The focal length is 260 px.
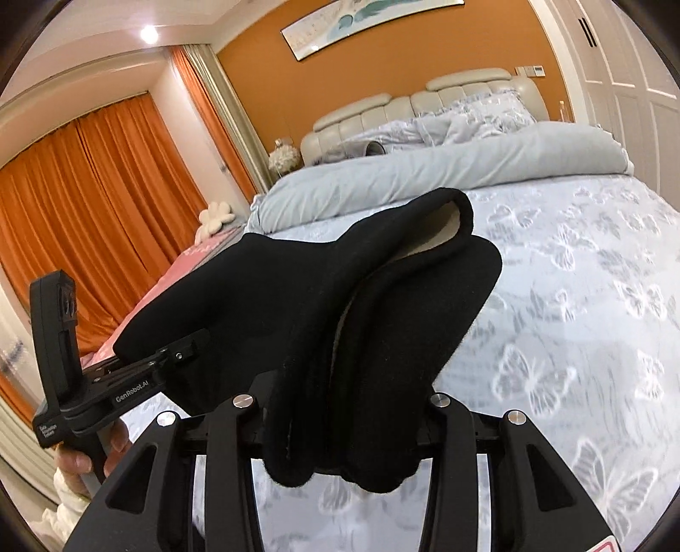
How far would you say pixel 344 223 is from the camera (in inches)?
38.24

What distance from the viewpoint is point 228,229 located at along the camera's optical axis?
2.151 metres

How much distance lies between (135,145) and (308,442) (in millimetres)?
2922

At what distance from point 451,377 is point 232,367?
10.47 inches

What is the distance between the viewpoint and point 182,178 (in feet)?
7.110

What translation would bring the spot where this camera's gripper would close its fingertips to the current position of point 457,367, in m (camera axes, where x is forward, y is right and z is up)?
(0.190, 0.155, -0.074)

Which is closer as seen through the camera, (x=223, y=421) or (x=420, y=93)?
(x=223, y=421)

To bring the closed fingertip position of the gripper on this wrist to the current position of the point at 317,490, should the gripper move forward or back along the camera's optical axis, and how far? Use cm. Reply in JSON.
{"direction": "forward", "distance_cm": 12.1}

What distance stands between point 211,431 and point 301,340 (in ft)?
0.129

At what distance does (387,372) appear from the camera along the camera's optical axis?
0.073 m

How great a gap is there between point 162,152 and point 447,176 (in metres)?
2.633

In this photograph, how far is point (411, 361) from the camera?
0.240 feet

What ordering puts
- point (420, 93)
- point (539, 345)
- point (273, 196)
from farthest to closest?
point (420, 93) → point (273, 196) → point (539, 345)

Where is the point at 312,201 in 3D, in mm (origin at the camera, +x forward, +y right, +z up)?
(1115, -128, 369)

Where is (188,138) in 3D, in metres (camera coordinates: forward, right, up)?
(1.943, -1.475, 1.426)

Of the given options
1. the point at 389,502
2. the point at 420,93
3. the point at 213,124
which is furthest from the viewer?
the point at 213,124

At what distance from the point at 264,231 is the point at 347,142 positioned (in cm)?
67.6

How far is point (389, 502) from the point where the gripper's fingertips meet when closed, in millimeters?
220

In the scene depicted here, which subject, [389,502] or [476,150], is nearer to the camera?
[389,502]

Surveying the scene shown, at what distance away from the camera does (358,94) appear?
1670 millimetres

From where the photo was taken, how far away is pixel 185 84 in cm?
151.3

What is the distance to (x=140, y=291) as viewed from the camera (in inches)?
71.98

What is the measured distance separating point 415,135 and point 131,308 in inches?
96.92

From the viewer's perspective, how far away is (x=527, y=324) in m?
0.312

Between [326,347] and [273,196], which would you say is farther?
[273,196]

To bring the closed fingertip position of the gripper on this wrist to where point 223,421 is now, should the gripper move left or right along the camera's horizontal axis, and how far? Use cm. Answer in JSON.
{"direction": "left", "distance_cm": 3.6}

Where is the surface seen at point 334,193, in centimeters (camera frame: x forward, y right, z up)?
(106.0, -3.0, 38.8)
